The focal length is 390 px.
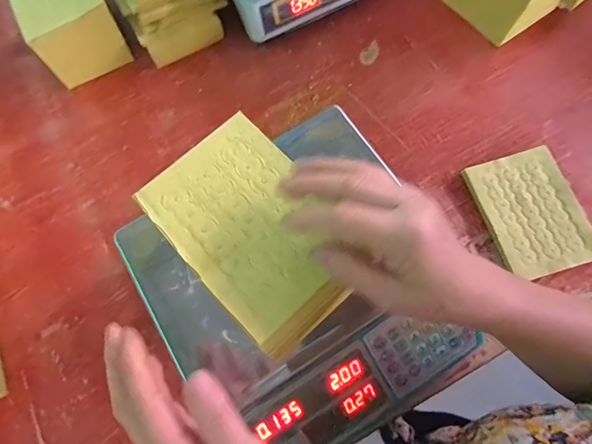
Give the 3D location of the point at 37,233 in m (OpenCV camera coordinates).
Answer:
(-0.355, 0.015, 0.527)

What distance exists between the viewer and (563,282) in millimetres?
478

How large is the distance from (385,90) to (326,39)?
5.08 inches

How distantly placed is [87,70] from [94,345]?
1.295ft

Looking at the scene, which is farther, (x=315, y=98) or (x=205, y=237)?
(x=315, y=98)

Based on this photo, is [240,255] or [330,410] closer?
[240,255]

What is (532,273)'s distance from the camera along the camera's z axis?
47.7 centimetres

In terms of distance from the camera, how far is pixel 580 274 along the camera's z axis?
0.482 metres

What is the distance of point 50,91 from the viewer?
0.595m

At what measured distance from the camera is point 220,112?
1.875 feet

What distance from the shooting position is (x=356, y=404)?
0.409 m

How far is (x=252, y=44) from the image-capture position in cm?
59.9

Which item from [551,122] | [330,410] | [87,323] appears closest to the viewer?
[330,410]

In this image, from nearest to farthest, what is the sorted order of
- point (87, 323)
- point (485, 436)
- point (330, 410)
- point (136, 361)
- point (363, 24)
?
point (136, 361) < point (485, 436) < point (330, 410) < point (87, 323) < point (363, 24)

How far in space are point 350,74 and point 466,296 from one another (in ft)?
1.408

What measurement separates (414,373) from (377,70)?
42.6cm

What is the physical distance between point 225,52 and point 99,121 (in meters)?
0.220

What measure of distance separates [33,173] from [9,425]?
0.327 m

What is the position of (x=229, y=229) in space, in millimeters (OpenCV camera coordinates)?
(-53, 5, 306)

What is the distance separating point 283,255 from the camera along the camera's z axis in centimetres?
29.7

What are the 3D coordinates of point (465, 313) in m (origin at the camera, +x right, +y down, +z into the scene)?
(0.113, 0.061, 0.261)

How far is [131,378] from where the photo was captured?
0.241 meters

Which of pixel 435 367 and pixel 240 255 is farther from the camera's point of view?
pixel 435 367
